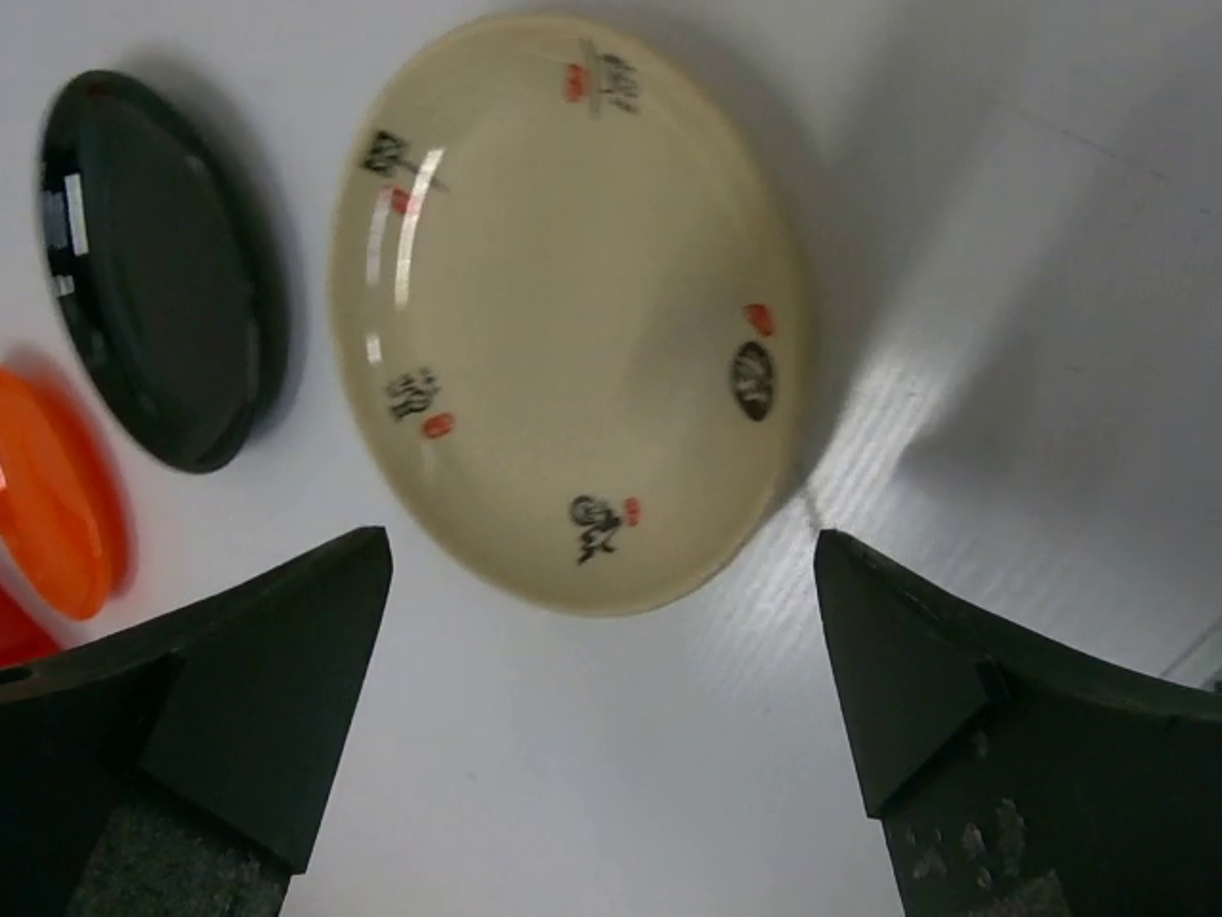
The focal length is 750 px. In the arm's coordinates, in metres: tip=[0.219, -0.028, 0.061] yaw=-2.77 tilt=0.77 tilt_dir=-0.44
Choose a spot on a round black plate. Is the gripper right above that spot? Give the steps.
Round black plate: pixel (159, 258)
Where the gripper would land: (709, 478)
Error right in the image: about -0.227 m
Error up in the image: about 0.043 m
Image right, in the arm's axes = (cos(yaw), sin(yaw)) = (cos(-2.77), sin(-2.77)) = (-0.932, -0.363)
Image up, in the arm's axes = (-sin(yaw), cos(yaw)) = (0.363, -0.932)
Move = error right * image right + error up * image up = -0.227 * (-0.932, -0.363) + 0.043 * (0.363, -0.932) = (0.227, 0.042) m
Target = tip + move = (0.219, -0.028) + (0.227, 0.042) = (0.446, 0.014) m
Distance to move = sqrt(0.227^2 + 0.042^2) = 0.231 m
Lined up (within 0.02 m)? 0.231 >= 0.02, so no
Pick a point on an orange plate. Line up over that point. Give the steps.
Orange plate: pixel (62, 520)
Where the gripper would land: (709, 478)
Error right in the image: about -0.386 m
Error up in the image: about -0.103 m
Image right, in the arm's axes = (cos(yaw), sin(yaw)) = (cos(-2.77), sin(-2.77)) = (-0.932, -0.363)
Image up, in the arm's axes = (-sin(yaw), cos(yaw)) = (0.363, -0.932)
Move = error right * image right + error up * image up = -0.386 * (-0.932, -0.363) + (-0.103) * (0.363, -0.932) = (0.322, 0.236) m
Target = tip + move = (0.219, -0.028) + (0.322, 0.236) = (0.541, 0.208) m
Distance to move = sqrt(0.322^2 + 0.236^2) = 0.399 m
Lined up to begin with (within 0.02 m)? 0.399 >= 0.02, so no
